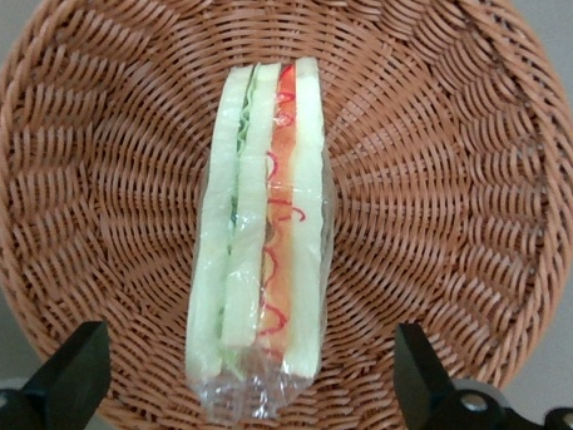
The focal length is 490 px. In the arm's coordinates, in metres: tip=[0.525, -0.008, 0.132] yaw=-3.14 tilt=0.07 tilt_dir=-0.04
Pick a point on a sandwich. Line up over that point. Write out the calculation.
Sandwich: at (261, 243)
Where the gripper would land: (259, 317)
Error right in the picture ≈ -0.001 m
Error up in the picture ≈ 0.021 m
Picture right, in the arm's axes = (cos(yaw), sin(yaw)) = (cos(-3.14), sin(-3.14)) = (-1.000, -0.002)
Picture up, in the arm's axes = (-sin(yaw), cos(yaw)) = (0.002, -1.000)
Move = error right × picture right + error up × picture up = -0.001 × (-1.000, -0.002) + 0.021 × (0.002, -1.000) = (0.001, -0.021) m
Goal = tip + move = (0.525, -0.008) + (0.001, -0.021) = (0.526, -0.029) m
Length of the move = √(0.001² + (-0.021)²) = 0.021 m
Lined up before the move (within 0.02 m)? 0.021 ≥ 0.02, so no
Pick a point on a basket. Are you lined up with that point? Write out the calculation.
Basket: at (450, 118)
Where the gripper would land: (259, 317)
Error right in the picture ≈ 0.092 m
Error up in the picture ≈ 0.064 m
Picture right, in the arm's axes = (cos(yaw), sin(yaw)) = (cos(-3.14), sin(-3.14)) = (-1.000, -0.002)
Picture up, in the arm's axes = (-sin(yaw), cos(yaw)) = (0.002, -1.000)
Move = error right × picture right + error up × picture up = 0.092 × (-1.000, -0.002) + 0.064 × (0.002, -1.000) = (-0.092, -0.064) m
Goal = tip + move = (0.525, -0.008) + (-0.092, -0.064) = (0.433, -0.072) m
Length of the move = √((-0.092)² + (-0.064)²) = 0.112 m
Lined up (within 0.02 m)? 0.112 ≥ 0.02, so no
